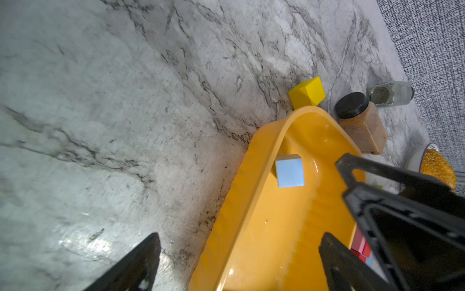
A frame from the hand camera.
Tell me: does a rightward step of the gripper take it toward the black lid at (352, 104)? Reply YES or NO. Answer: YES.
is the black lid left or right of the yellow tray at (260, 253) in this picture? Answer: Right.
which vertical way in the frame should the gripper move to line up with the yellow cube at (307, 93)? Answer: Up.
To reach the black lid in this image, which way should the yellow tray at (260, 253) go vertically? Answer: Up.
